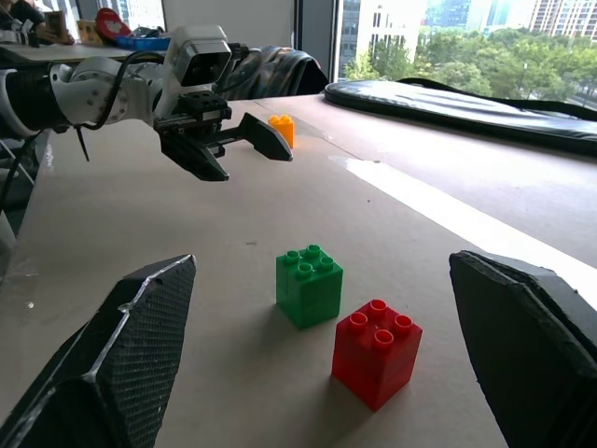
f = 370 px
1. Which one is more in the foreground, pixel x=384, y=169 or pixel x=151, y=353?
Options: pixel x=384, y=169 | pixel x=151, y=353
pixel x=151, y=353
2. Depth estimate for pixel x=354, y=351, please.
Options: 18.1 cm | 9.8 cm | 33.4 cm
18.1 cm
3. the depth at pixel x=339, y=125?
Options: 108.9 cm | 181.9 cm | 65.2 cm
65.2 cm
4. I'd like to know the distance between pixel x=339, y=125 and pixel x=340, y=270.
Options: 70.6 cm | 47.4 cm
47.4 cm
5. depth from camera for pixel x=340, y=270
Options: 22.7 cm | 48.6 cm
22.7 cm
6. For pixel x=516, y=311 and pixel x=76, y=278, which is farther from the camera?
Options: pixel x=516, y=311 | pixel x=76, y=278
pixel x=76, y=278
7. Please estimate how far pixel x=516, y=311 lies from pixel x=384, y=169.
Options: 41.5 cm | 75.6 cm
41.5 cm
8. Give me the direct distance from pixel x=151, y=353 to pixel x=76, y=278.
Options: 45.5 cm | 24.0 cm
24.0 cm
